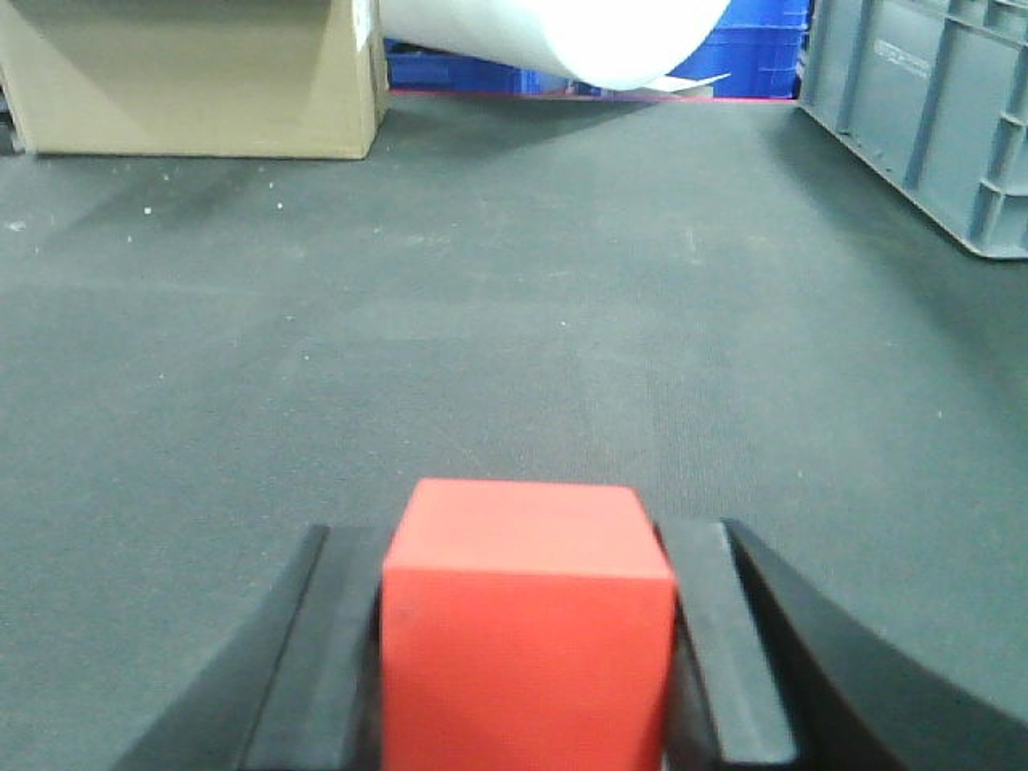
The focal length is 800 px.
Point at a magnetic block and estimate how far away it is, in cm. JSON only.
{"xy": [529, 617], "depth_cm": 8.8}
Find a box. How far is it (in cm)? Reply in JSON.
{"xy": [195, 82], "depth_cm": 97.2}
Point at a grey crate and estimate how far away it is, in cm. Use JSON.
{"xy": [932, 113], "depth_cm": 81.8}
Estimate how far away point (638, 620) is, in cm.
8.8
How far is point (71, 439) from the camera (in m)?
0.540
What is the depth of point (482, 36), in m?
1.076
